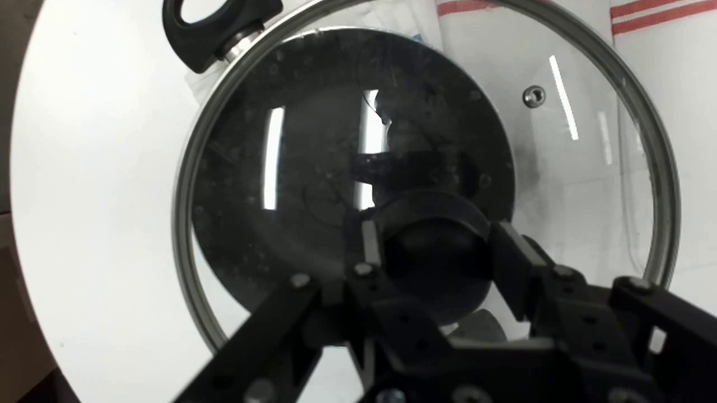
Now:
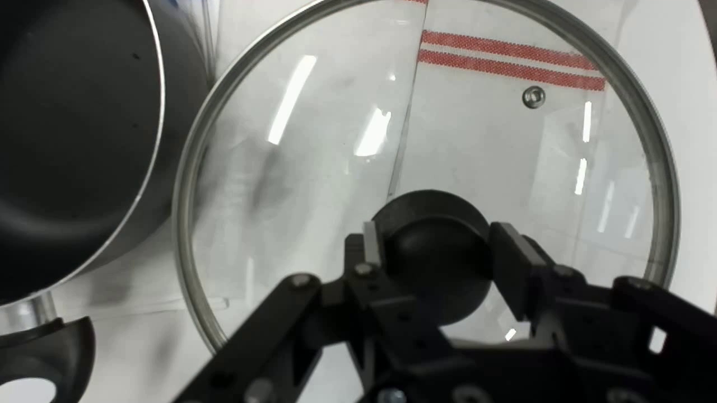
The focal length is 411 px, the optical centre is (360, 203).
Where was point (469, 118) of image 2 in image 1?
[666, 65]
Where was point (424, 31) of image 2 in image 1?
[612, 8]
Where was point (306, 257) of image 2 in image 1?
[565, 220]
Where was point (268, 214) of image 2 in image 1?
[526, 199]
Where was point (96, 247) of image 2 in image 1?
hidden
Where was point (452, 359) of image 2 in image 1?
on the gripper
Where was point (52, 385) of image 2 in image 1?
hidden
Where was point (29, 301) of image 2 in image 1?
hidden
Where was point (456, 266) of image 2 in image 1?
moved
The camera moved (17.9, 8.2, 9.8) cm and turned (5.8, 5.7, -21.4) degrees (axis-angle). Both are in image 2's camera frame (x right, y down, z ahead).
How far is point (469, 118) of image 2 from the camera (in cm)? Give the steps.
Match in image 1: (666, 65)
Lens distortion: small
With the camera's turn undone = (666, 65) rotated by (-5.8, -5.7, 21.4) degrees = (622, 220)
Parallax in x = 622 - 469 = 153 px
Pixels from centre = 622 - 360 = 262 px
Depth = (focal length · move right - pixels from centre · move ahead) / parallax = (411 · 17.9 - 262 · 9.8) / 153 = (7356.9 - 2567.6) / 153 = 4789.3 / 153 = 31.3 cm
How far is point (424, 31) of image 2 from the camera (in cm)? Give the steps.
Match in image 1: (612, 8)
Lens distortion: small
With the camera's turn undone = (612, 8) rotated by (-5.8, -5.7, 21.4) degrees = (594, 153)
Parallax in x = 594 - 424 = 170 px
Pixels from centre = 594 - 360 = 234 px
Depth = (focal length · move right - pixels from centre · move ahead) / parallax = (411 · 17.9 - 234 · 9.8) / 170 = (7356.9 - 2293.2) / 170 = 5063.7 / 170 = 29.8 cm
